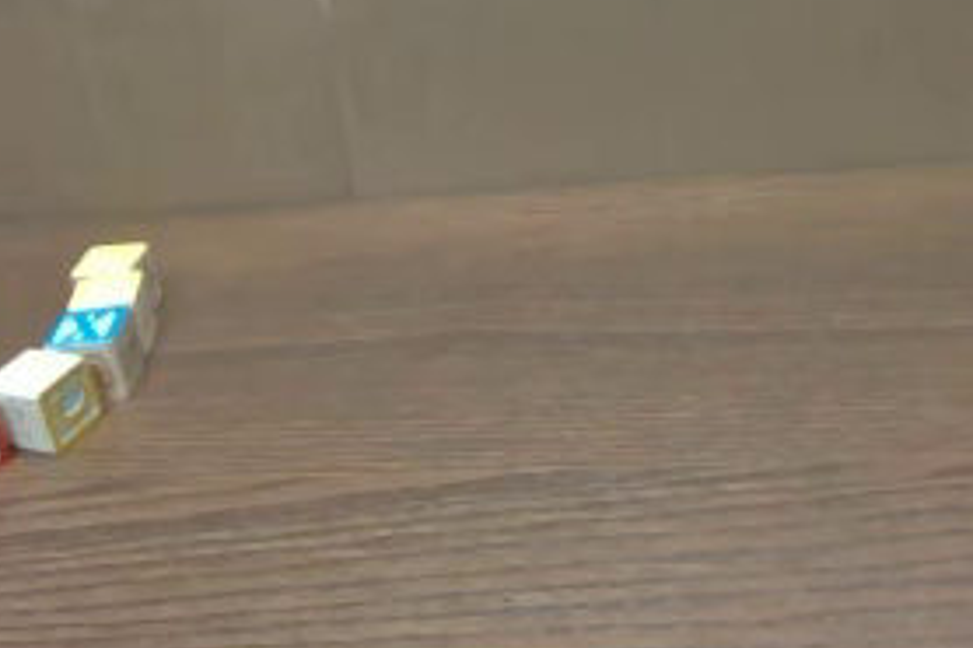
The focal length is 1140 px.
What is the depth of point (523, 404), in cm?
45.0
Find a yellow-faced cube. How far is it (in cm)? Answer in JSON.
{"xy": [127, 292], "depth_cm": 51.2}
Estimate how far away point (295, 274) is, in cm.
57.6
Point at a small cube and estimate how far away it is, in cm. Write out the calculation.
Position in the image: (50, 397)
Endpoints: (8, 425), (95, 367)
Span in pixels = √((95 − 8)² + (425 − 367)²) = 105 px
Real span ≈ 4.0 cm
Depth = focal length × real span ÷ span in pixels = 1140 × 4.0 ÷ 105 = 43.4 cm
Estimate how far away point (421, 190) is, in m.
0.647
